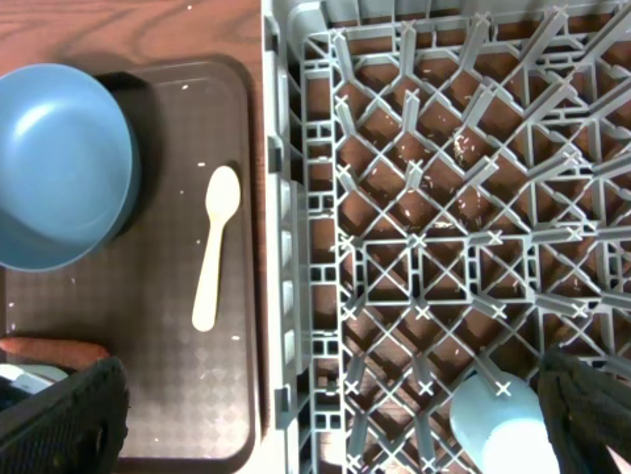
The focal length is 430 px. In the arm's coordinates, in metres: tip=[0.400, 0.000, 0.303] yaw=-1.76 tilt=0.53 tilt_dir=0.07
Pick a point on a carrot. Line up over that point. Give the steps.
Carrot: pixel (63, 353)
Spot straight below the gripper: (375, 300)
Offset right in the image ~ -0.308 m
Offset up in the image ~ -0.058 m
Image right, in the arm's axes = (cos(yaw), sin(yaw)) = (cos(-1.76), sin(-1.76)) = (-0.188, -0.982)
Image up, in the arm's axes = (-sin(yaw), cos(yaw)) = (0.982, -0.188)
Move = offset right * image right + offset up * image up = -0.308 * (-0.188, -0.982) + (-0.058) * (0.982, -0.188) = (0.001, 0.313) m
Goal = tip + move = (0.400, 0.000) + (0.001, 0.313) = (0.401, 0.313) m
Distance to move = sqrt(0.001**2 + 0.313**2) = 0.313 m
Already lined up (within 0.02 m)? 0.313 >= 0.02, so no
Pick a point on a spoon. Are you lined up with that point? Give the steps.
Spoon: pixel (225, 188)
Spot straight below the gripper: (375, 300)
Offset right in the image ~ -0.145 m
Offset up in the image ~ 0.106 m
Image right, in the arm's axes = (cos(yaw), sin(yaw)) = (cos(-1.76), sin(-1.76)) = (-0.188, -0.982)
Image up, in the arm's axes = (-sin(yaw), cos(yaw)) = (0.982, -0.188)
Move = offset right * image right + offset up * image up = -0.145 * (-0.188, -0.982) + 0.106 * (0.982, -0.188) = (0.131, 0.122) m
Goal = tip + move = (0.400, 0.000) + (0.131, 0.122) = (0.531, 0.122) m
Distance to move = sqrt(0.131**2 + 0.122**2) = 0.179 m
Lined up (within 0.02 m)? 0.179 >= 0.02, so no
